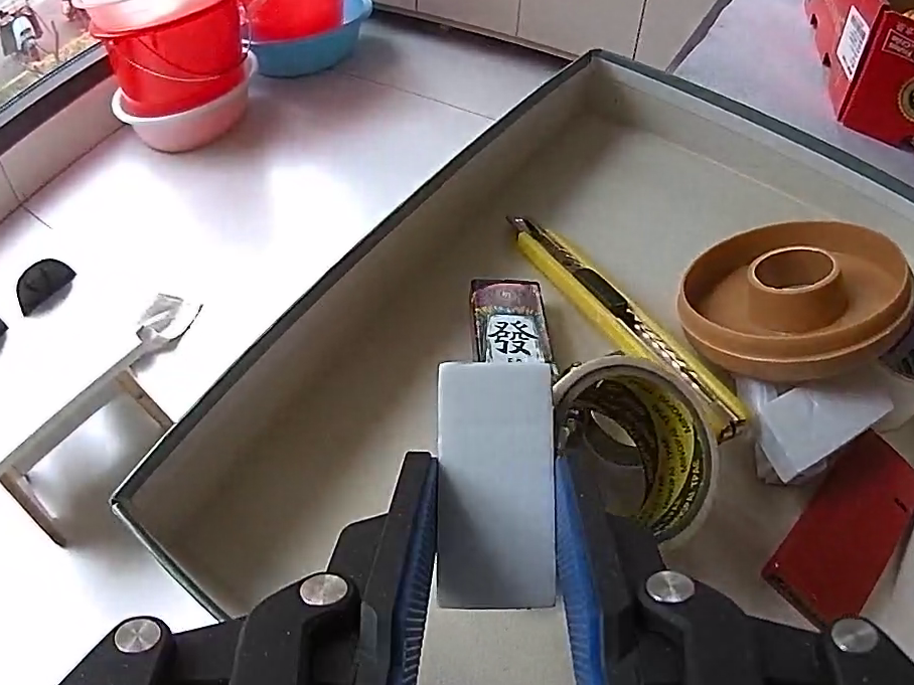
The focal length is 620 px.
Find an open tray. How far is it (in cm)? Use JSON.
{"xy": [327, 415], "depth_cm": 18.3}
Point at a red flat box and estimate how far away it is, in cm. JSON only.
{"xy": [845, 541], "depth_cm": 15.5}
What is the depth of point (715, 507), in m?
0.171
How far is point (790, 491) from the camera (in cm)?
17.4
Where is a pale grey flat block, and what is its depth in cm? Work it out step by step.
Location: (495, 486)
Edges: (496, 360), (496, 610)
Size in the image = 610 - 360 = 250 px
Physical size ≈ 5.1 cm
Depth = focal length · physical size / size in the image = 620 · 5.1 / 250 = 12.6 cm
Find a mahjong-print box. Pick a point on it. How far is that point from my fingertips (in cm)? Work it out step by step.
Where the fingertips would meet: pixel (492, 478), depth ≈ 13.1 cm
Mahjong-print box: pixel (512, 330), depth ≈ 19.2 cm
Ahead = object depth - fingertip depth = 19.2 - 13.1 = 6.1 cm
Right of the fingertips ≈ 0.6 cm
Down from the fingertips ≈ -3.1 cm
Distance = √(ahead² + right² + down²) = √(6.1² + 0.6² + (-3.1)²) = 6.9 cm
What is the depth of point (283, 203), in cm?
103.9
